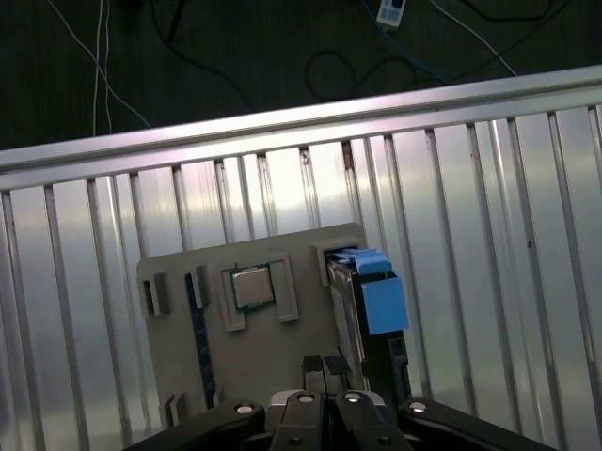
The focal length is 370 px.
Which is the far one, the disk at column 350, row 305 or the square chip at column 251, row 287? Tell me briefly. I'd go with the square chip.
